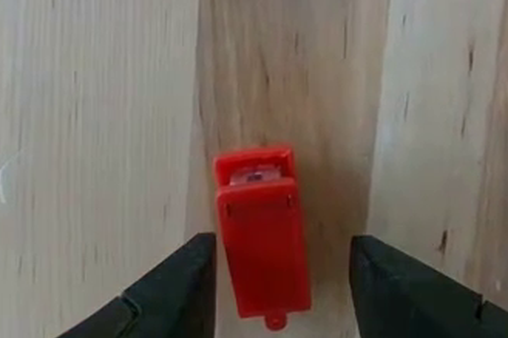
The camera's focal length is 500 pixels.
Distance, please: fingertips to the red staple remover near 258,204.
2.0 centimeters
